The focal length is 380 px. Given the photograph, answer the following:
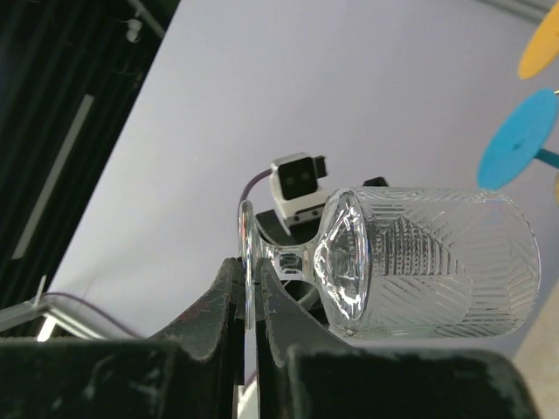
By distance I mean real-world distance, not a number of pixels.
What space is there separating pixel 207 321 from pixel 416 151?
0.770 metres

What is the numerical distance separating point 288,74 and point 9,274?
2.256 metres

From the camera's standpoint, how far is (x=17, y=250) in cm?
216.4

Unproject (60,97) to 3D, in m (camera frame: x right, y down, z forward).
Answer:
(-1.210, -0.621, 2.017)

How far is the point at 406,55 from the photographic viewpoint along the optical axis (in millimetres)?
779

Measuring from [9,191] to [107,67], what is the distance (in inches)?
36.05

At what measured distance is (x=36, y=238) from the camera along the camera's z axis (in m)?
2.267

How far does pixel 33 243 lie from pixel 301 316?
2668 mm

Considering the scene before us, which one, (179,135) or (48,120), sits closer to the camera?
(179,135)

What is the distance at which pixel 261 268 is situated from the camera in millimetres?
125

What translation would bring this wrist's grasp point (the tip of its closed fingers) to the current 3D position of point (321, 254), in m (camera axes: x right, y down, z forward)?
(0.029, -0.002, 0.012)

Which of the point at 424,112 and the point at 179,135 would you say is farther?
the point at 179,135

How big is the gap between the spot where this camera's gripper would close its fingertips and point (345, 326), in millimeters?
45

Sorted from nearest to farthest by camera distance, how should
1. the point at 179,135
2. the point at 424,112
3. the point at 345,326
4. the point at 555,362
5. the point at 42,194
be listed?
the point at 345,326 → the point at 555,362 → the point at 424,112 → the point at 179,135 → the point at 42,194

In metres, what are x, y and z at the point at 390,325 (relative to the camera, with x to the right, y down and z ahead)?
(0.043, 0.045, 0.147)

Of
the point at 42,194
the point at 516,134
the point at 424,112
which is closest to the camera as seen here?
the point at 516,134

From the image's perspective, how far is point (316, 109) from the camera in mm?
801

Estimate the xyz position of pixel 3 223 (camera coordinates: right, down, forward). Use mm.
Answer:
(-1534, 80, 2000)

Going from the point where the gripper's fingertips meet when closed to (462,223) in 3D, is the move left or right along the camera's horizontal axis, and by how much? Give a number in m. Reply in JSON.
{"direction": "right", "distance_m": 0.083}

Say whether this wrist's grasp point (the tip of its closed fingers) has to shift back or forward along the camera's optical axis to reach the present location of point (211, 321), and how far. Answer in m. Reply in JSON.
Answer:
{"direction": "back", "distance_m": 0.066}

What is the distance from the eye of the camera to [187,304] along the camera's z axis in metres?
0.837

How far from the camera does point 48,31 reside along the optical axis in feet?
5.982

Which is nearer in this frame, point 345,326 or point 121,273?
point 345,326

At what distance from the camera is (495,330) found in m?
0.148

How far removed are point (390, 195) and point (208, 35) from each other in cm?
79.1

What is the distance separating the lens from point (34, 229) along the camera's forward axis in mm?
2214

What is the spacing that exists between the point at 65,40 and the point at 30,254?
51.13 inches
